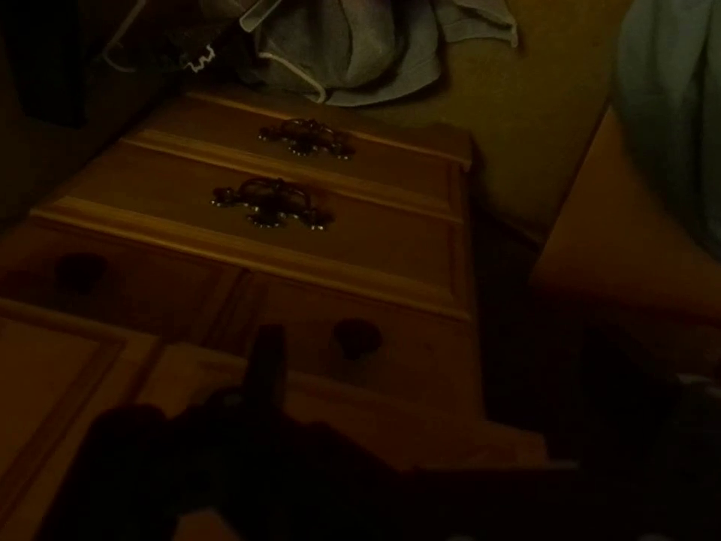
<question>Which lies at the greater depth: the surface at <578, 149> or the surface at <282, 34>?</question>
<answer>The surface at <578, 149> is the farther one.</answer>
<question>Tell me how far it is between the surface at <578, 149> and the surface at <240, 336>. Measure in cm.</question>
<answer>Approximately 58.2 centimeters.</answer>
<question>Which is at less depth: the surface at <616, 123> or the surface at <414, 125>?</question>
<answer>the surface at <616, 123></answer>
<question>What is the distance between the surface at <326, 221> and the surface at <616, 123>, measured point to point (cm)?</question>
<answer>They're about 23.7 centimeters apart.</answer>
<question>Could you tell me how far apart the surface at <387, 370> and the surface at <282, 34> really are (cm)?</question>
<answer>Looks like 43.6 centimeters.</answer>
